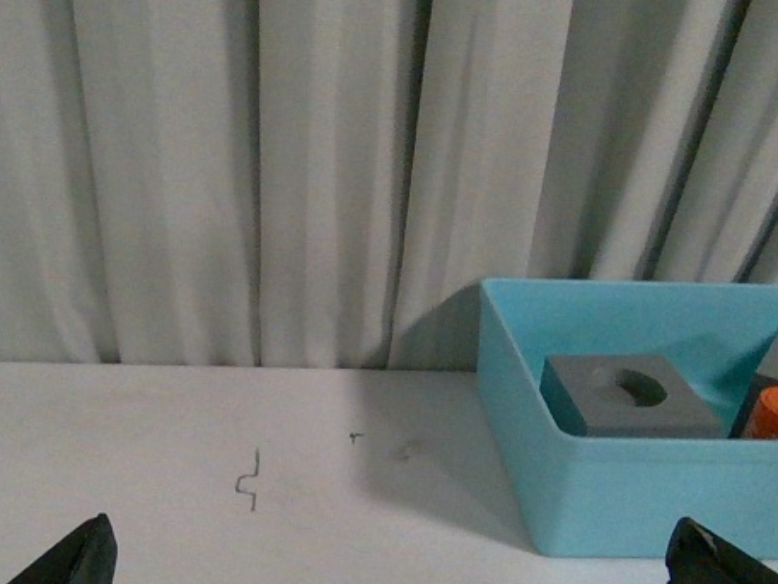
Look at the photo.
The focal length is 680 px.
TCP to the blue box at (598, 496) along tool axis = 10 in.
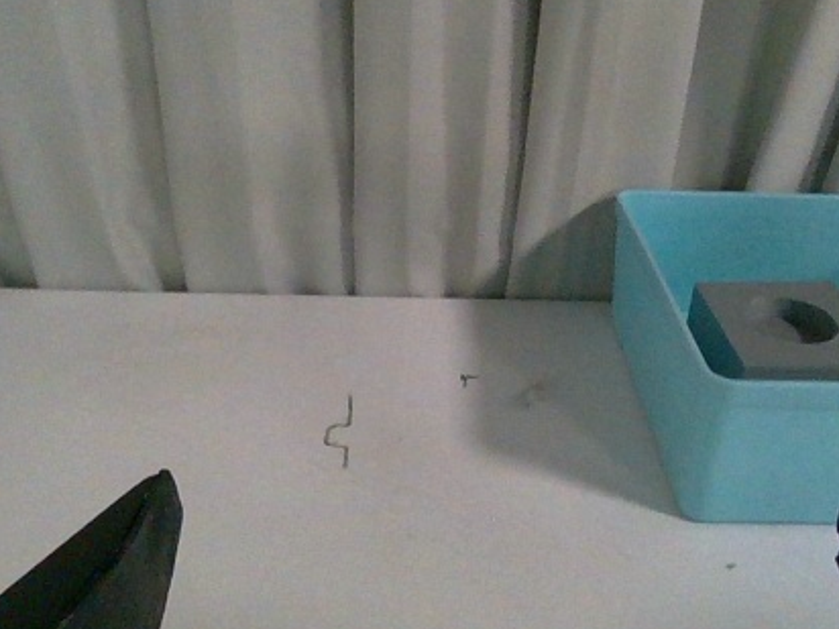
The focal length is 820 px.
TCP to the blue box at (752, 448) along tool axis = 10 in.
